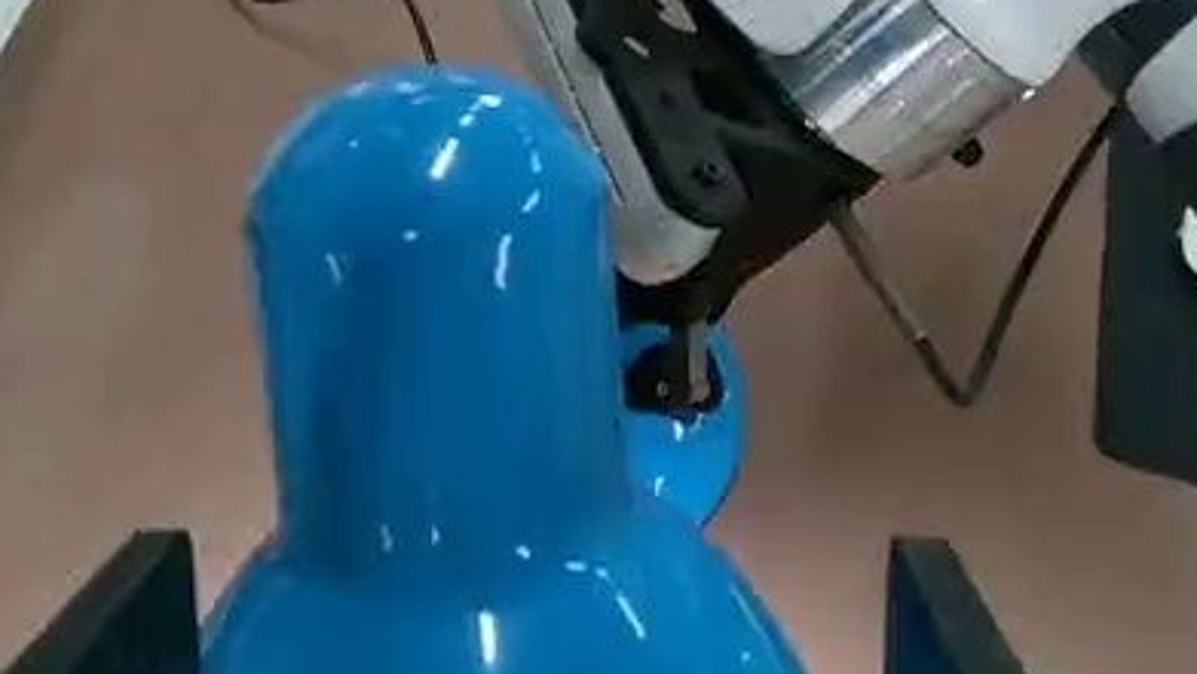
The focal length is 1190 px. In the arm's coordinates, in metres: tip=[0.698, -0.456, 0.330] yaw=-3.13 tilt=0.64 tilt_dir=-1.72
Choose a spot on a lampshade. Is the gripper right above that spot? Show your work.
Lampshade: at (503, 647)
Going straight down, the gripper lands at: (549, 555)
Gap right in the picture: about -0.005 m
Gap up in the picture: about -0.012 m
Picture right, in the arm's axes = (cos(yaw), sin(yaw)) = (cos(-3.13), sin(-3.13)) = (-1.000, -0.012)
Picture up, in the arm's axes = (-sin(yaw), cos(yaw)) = (0.012, -1.000)
Move = gap right * picture right + gap up * picture up = -0.005 * (-1.000, -0.012) + (-0.012) * (0.012, -1.000) = (0.005, 0.012) m
Target = tip + move = (0.698, -0.456) + (0.005, 0.012) = (0.703, -0.444) m
Length of the move = sqrt(0.005^2 + 0.012^2) = 0.013 m
Lined up (within 0.02 m)? 0.013 < 0.02, so yes
